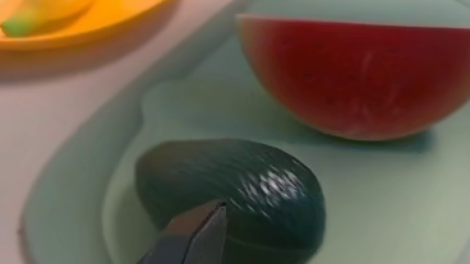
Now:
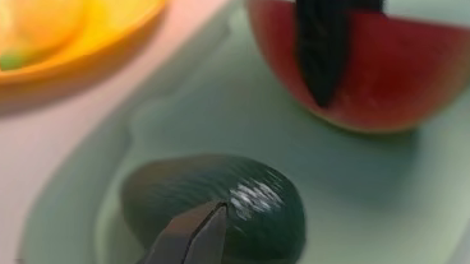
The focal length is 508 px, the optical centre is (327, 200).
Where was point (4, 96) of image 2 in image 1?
[10, 63]
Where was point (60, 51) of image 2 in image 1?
[71, 24]
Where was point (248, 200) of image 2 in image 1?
[276, 187]
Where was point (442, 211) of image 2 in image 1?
[450, 215]
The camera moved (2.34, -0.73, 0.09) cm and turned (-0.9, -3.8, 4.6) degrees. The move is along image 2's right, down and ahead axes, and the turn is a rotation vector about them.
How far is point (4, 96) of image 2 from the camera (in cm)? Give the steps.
In image 1: (10, 63)
Lens distortion: small
Corrected for the turn = (10, 63) rotated by (0.9, 3.8, -4.6) degrees = (44, 84)
Disparity in x = 44 - 4 = 40 px
Pixels from centre = 44 - 327 = -283 px
Depth = (focal length × move right - pixels from centre × move ahead) / disparity = (508 × 2.34 - (-283) × 0.09) / 40 = (1188.72 - (-25.47)) / 40 = 1214.19 / 40 = 30.4 cm
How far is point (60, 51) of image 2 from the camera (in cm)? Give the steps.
In image 1: (71, 24)
Lens distortion: small
Corrected for the turn = (71, 24) rotated by (0.9, 3.8, -4.6) degrees = (98, 40)
Disparity in x = 98 - 60 = 38 px
Pixels from centre = 98 - 327 = -229 px
Depth = (focal length × move right - pixels from centre × move ahead) / disparity = (508 × 2.34 - (-229) × 0.09) / 38 = (1188.72 - (-20.61)) / 38 = 1209.33 / 38 = 31.8 cm
